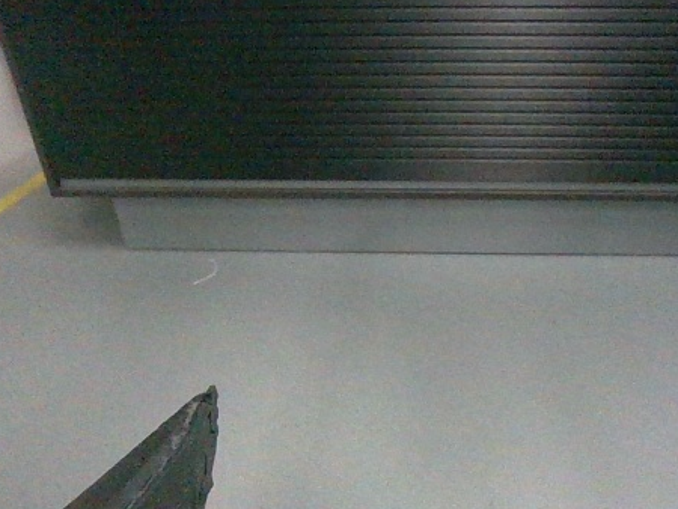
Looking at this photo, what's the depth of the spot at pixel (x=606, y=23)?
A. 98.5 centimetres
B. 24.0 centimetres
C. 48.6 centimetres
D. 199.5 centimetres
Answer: A. 98.5 centimetres
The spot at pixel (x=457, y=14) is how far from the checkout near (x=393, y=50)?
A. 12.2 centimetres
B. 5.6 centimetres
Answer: A. 12.2 centimetres
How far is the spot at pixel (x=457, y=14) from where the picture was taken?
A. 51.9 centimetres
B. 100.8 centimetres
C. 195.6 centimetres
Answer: B. 100.8 centimetres
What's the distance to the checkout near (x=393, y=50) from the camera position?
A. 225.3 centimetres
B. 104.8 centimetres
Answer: B. 104.8 centimetres
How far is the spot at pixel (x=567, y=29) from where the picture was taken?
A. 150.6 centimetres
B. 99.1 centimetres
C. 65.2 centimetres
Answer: B. 99.1 centimetres
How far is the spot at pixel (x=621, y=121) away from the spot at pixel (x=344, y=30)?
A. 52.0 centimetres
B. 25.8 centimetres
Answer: A. 52.0 centimetres
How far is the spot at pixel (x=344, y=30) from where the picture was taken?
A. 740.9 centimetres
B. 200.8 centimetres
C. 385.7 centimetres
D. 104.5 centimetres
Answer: D. 104.5 centimetres
